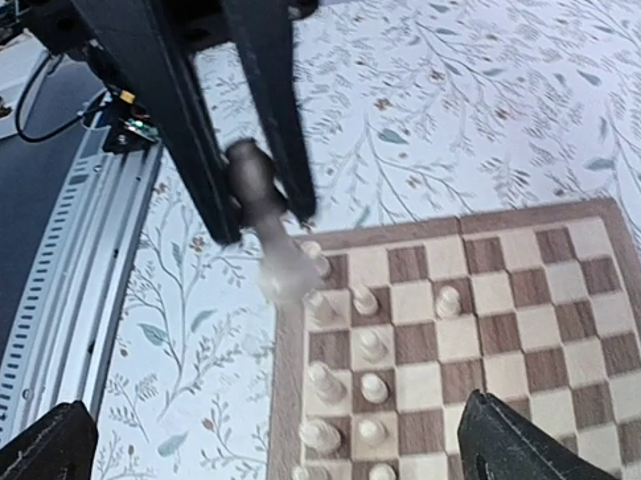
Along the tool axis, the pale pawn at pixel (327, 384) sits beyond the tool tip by 136 mm.
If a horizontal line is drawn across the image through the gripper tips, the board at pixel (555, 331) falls above it.
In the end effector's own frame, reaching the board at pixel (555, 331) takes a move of 194 mm to the right, 102 mm down and 129 mm forward.
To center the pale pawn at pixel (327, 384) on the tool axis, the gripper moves 37 mm to the right and 138 mm down.
